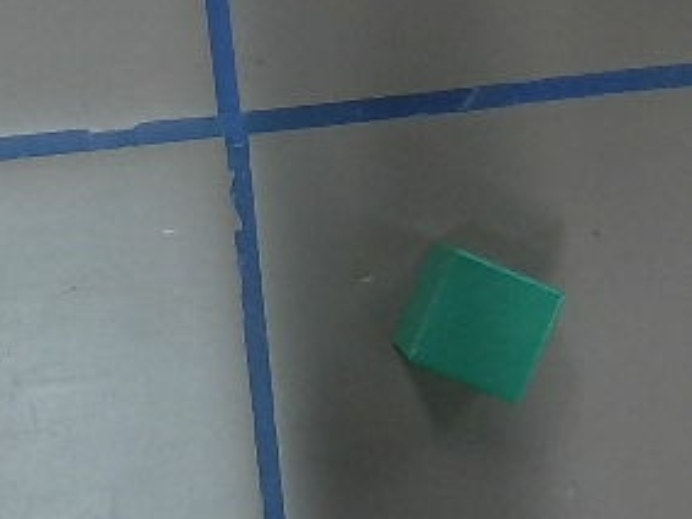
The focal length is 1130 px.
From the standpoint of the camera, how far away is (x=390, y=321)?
0.506 metres

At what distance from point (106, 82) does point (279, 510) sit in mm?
205

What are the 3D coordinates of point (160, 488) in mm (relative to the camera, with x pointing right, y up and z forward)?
(-83, -103, 504)

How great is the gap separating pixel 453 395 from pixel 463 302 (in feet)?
0.232

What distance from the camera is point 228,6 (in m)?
0.485

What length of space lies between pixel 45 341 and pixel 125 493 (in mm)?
78

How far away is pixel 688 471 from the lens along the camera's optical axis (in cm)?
52.7

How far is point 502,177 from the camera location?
505mm

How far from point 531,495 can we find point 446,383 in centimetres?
6.5

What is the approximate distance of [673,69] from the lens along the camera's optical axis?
1.667 ft

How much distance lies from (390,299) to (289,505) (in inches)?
4.06

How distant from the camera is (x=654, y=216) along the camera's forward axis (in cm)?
51.4

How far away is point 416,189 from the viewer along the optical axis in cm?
50.2

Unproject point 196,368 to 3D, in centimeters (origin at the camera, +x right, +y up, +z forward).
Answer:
(-6.6, -4.8, 50.0)

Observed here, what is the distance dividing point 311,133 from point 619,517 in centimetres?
22.2

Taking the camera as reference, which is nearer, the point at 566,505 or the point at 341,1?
the point at 341,1

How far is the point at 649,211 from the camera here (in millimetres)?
513

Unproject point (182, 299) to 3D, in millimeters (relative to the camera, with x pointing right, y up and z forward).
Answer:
(-72, -18, 496)

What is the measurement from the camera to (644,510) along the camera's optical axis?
20.75 inches
